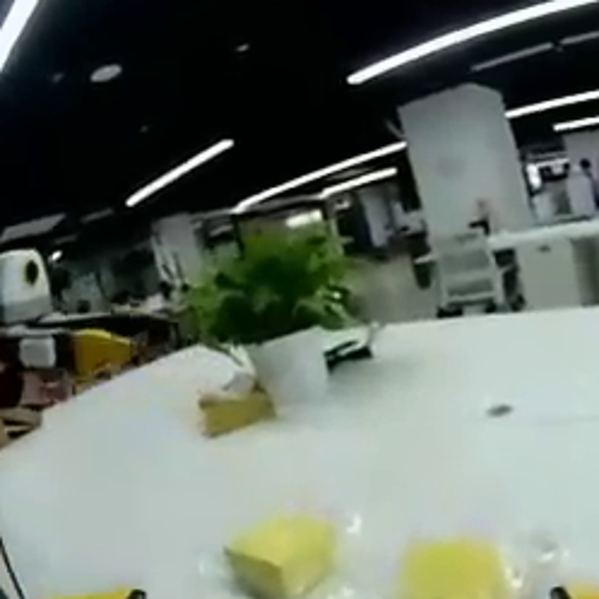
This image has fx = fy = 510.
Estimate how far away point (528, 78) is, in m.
5.060
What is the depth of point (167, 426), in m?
1.037
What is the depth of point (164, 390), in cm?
140.0
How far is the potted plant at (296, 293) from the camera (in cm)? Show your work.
Physical size ≈ 25.7 cm
Endpoints: (248, 351), (337, 247)
Size in the image = √((337 − 248)² + (351 − 247)²) = 137 px
Depth = focal length × physical size ÷ size in the image = 510 × 25.7 ÷ 137 = 95.7 cm
